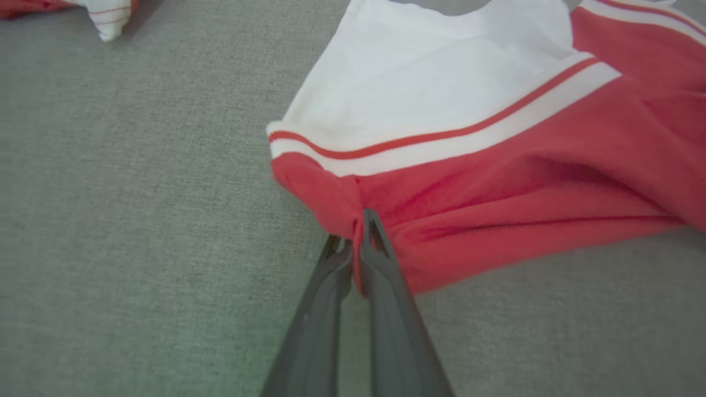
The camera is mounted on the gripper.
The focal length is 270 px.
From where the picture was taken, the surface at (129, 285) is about 0.104 m away.
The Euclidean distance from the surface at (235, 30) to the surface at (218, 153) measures 0.084 m.
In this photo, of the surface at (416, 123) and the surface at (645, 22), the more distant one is the surface at (645, 22).
